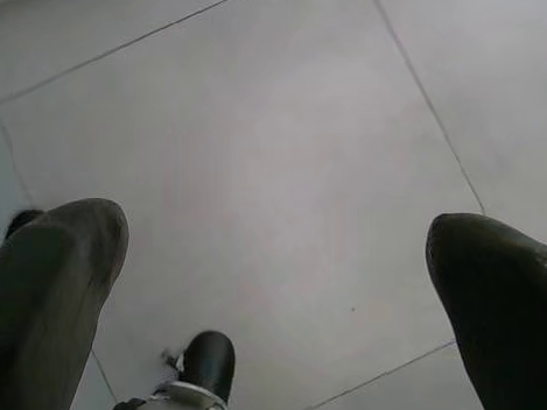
> What's the range from the camera to the surface at (x=161, y=212)? No need to be exact. Tell me briefly.
Estimated at 63 centimeters.
> How far back from the lens is the surface at (x=256, y=274)? No need to be exact. Tell me briefly.
I'd estimate 64 centimeters.
> How far apart, point to point, are the surface at (x=398, y=142) and the surface at (x=161, y=212)? No need to be exact. Tell me briefly.
About 34 centimeters, straight-line.
> What is the distance between the surface at (x=217, y=106) and the surface at (x=242, y=142), measured point to point? No need to be exact. Tell me briefly.
Close to 6 centimeters.
> More than 90 centimeters between the camera and the surface at (x=398, y=142)?
no
